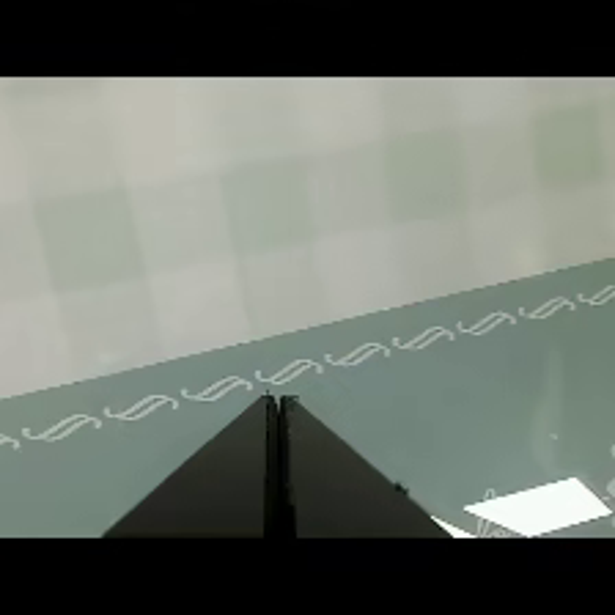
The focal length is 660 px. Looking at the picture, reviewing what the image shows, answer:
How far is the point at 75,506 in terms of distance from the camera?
0.298 meters

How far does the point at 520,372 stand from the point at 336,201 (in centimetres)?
13.5

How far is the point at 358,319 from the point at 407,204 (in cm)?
6.0

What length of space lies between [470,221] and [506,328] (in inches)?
2.34

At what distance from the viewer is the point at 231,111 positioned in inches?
11.41

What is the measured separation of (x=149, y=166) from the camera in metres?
0.284

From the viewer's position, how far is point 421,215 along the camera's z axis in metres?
0.320

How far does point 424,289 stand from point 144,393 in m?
0.143

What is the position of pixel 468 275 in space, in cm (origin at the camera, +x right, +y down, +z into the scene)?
(9.1, -2.1, 33.1)

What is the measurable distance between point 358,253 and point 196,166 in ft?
0.282

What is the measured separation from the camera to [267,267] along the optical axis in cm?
30.4

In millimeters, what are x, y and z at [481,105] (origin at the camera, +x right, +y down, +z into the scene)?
(94, -103, 319)

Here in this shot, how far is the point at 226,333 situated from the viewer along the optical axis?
30.4 cm

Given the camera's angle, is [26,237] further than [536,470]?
No

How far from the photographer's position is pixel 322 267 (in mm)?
311

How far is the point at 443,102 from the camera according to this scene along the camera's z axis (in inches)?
12.35

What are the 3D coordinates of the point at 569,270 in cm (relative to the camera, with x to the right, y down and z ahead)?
(14.8, -2.5, 34.5)

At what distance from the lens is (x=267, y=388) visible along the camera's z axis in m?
0.313

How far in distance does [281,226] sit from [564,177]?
15.0 cm
